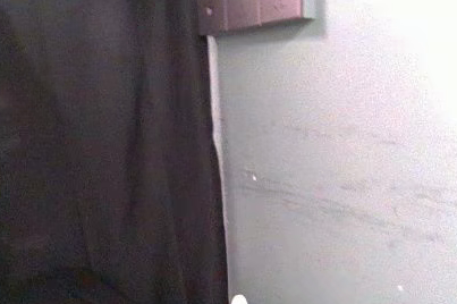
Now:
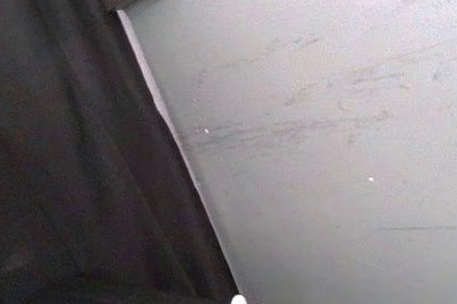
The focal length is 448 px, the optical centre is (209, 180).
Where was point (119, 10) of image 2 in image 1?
[210, 37]
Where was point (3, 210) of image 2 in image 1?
[39, 189]
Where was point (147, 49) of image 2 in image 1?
[224, 82]
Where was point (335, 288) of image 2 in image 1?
out of view
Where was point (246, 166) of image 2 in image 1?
[281, 225]
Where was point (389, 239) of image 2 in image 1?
out of view
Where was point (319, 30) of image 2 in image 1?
[401, 135]
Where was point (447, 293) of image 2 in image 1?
out of view
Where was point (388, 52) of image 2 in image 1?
out of view
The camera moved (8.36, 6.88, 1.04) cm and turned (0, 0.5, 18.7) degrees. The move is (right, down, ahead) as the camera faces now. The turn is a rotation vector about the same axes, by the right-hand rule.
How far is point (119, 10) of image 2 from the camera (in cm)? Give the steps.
Same point in image 1: (210, 37)
Lens distortion: small
With the camera's turn undone = (210, 37) rotated by (0, -0.5, -18.7) degrees = (160, 45)
Parallax in x = 160 - 119 = 41 px
Pixels from centre = 160 - 209 = -49 px
Depth = (focal length · move right - pixels from centre · move ahead) / parallax = (448 · 8.36 - (-49) · 1.04) / 41 = (3745.28 - (-50.96)) / 41 = 3796.24 / 41 = 92.6 cm
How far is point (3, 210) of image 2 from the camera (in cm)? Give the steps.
Same point in image 1: (39, 189)
Lens distortion: small
With the camera's turn undone = (39, 189) rotated by (0, -0.5, -18.7) degrees = (46, 244)
Parallax in x = 46 - 3 = 43 px
Pixels from centre = 46 - 209 = -163 px
Depth = (focal length · move right - pixels from centre · move ahead) / parallax = (448 · 8.36 - (-163) · 1.04) / 43 = (3745.28 - (-169.52)) / 43 = 3914.8 / 43 = 91.0 cm
